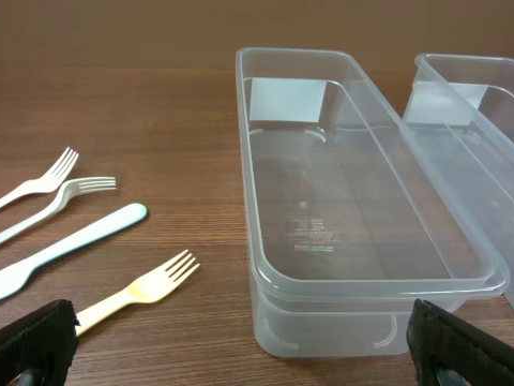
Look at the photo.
To slide the container at (363, 247) to the nearest side edge of the photo, which way should it move, left or right?
[A] right [B] left
[A] right
In the camera image, which side of the white fork at (42, 186), right or left, is the one nearer the gripper?
[A] left [B] right
[B] right
If the white fork at (42, 186) were pushed directly away from the centre of the photo, which way would it move in the image, left or right?
[A] right [B] left
[B] left
